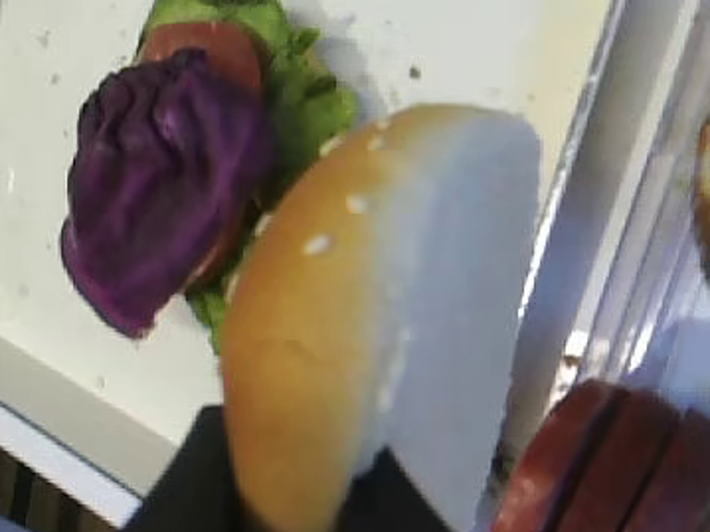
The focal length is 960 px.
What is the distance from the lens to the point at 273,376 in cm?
8.5

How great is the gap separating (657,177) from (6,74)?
25.2cm

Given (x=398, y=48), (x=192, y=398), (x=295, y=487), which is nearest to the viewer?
(x=295, y=487)

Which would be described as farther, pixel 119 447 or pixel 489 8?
pixel 119 447

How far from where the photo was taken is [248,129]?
0.857ft

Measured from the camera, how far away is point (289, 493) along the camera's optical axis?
0.281 feet

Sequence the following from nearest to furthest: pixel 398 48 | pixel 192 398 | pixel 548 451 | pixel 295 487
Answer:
1. pixel 295 487
2. pixel 548 451
3. pixel 398 48
4. pixel 192 398

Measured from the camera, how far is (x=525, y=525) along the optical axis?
217 millimetres

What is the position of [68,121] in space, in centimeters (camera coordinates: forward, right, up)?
(35.9, -10.9, 5.5)

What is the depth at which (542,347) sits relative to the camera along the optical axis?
10.75 inches

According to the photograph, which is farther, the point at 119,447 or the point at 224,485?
the point at 119,447

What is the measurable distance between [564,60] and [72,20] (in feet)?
0.62

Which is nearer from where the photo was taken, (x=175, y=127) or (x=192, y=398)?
(x=175, y=127)

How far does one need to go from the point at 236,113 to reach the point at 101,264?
6.7cm

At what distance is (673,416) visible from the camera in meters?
0.23

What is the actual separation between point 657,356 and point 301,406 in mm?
195

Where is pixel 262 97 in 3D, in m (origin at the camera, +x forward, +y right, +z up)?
(0.284, -0.028, 0.050)

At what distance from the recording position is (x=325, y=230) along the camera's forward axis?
0.09 m

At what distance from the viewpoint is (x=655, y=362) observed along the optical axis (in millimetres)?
260

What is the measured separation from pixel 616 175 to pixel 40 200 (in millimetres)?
224

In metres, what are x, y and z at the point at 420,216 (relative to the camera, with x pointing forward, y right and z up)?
(0.094, 0.006, 0.005)

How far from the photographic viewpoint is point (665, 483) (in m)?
0.21
